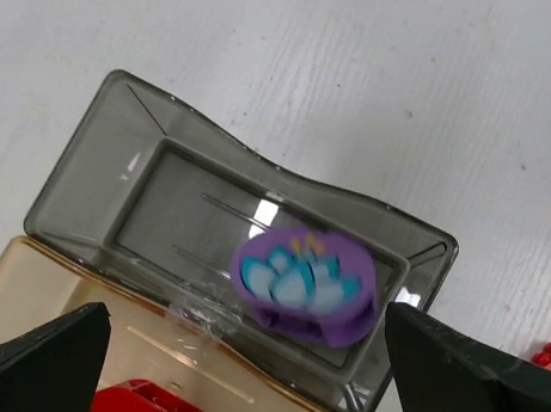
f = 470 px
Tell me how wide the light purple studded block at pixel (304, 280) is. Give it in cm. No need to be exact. 6 cm
